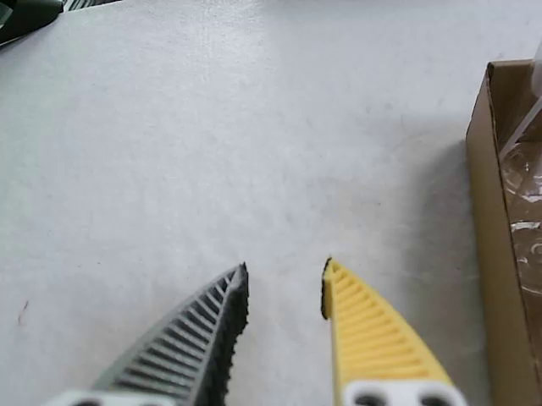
How much more depth does the surface at x=396, y=148 have than the surface at x=312, y=271 in inches? Use a full sentence. -> Relative to the camera, the surface at x=396, y=148 is deeper than the surface at x=312, y=271 by 1.4 in.
Tell me how far it is between the surface at x=396, y=148 and the surface at x=63, y=323. Report lengths in inches. Reply in plain English. -> Straight-line distance, the surface at x=396, y=148 to the surface at x=63, y=323: 8.5 in.
quick q: the surface at x=103, y=24 under 9 in from the cam? Write 1 for yes and 0 for no. -> 0
